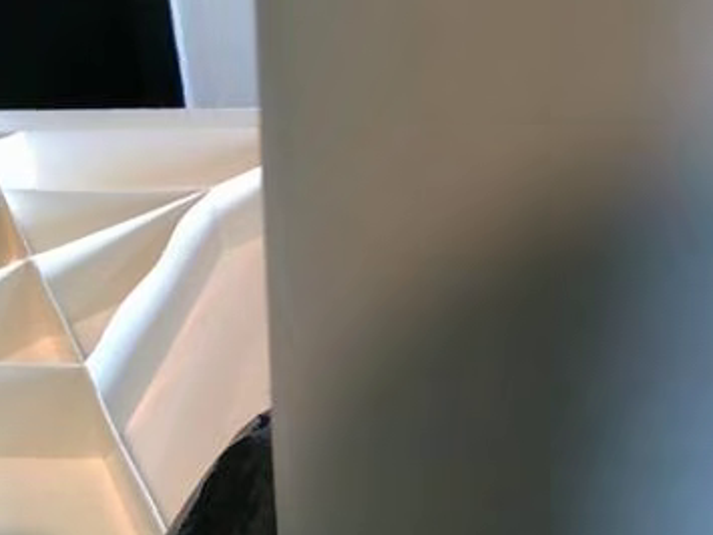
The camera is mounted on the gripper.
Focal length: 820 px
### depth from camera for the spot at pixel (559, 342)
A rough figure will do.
approximately 5 centimetres

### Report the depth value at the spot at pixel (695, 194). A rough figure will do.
approximately 5 centimetres

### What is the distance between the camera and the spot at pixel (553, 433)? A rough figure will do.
approximately 5 centimetres

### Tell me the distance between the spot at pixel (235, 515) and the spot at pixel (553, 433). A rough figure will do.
approximately 3 centimetres

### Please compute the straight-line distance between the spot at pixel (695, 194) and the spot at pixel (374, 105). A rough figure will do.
approximately 2 centimetres

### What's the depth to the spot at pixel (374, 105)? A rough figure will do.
approximately 5 centimetres

